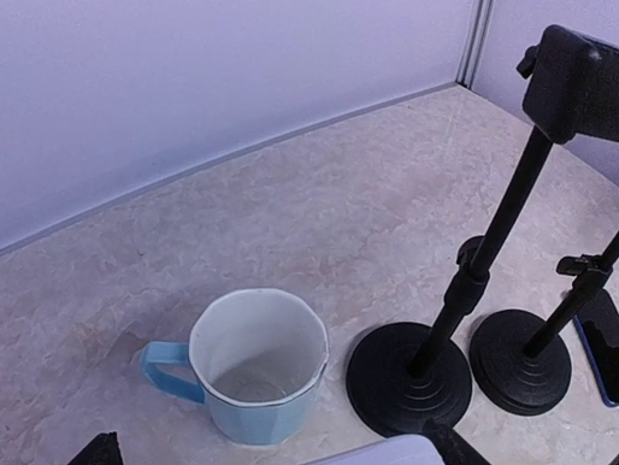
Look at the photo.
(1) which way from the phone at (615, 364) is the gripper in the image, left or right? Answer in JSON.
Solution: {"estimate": "left"}
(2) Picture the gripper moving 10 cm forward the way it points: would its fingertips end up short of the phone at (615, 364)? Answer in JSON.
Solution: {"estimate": true}
